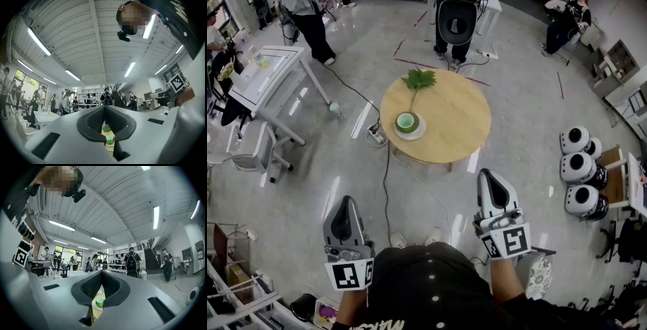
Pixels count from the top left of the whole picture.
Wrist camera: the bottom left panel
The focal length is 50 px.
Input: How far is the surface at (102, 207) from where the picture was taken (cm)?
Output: ~135.4 cm.
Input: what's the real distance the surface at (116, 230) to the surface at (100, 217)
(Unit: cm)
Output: ~114.4 cm.
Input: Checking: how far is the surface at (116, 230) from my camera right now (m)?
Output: ~2.483 m.
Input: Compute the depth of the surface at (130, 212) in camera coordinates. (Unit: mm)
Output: ~1395 mm.
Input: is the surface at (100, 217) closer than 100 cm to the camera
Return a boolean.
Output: False
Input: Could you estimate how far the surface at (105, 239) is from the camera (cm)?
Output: ~354.6 cm.
